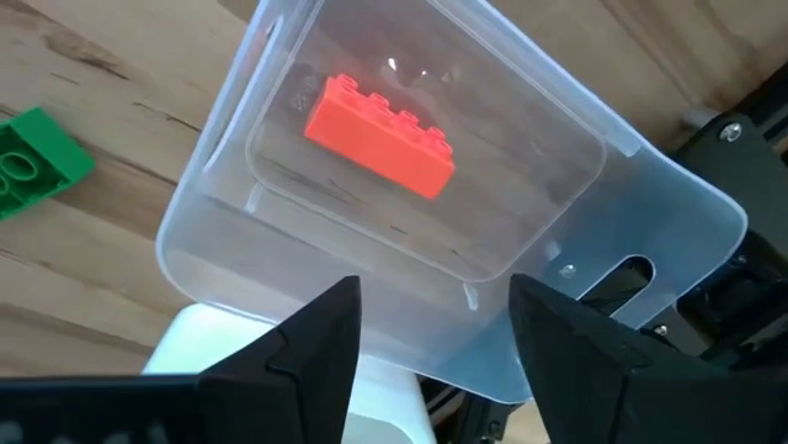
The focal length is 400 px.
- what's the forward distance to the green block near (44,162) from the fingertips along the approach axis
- 7.7 cm more.
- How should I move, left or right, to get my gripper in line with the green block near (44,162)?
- It's left for the green block near (44,162).
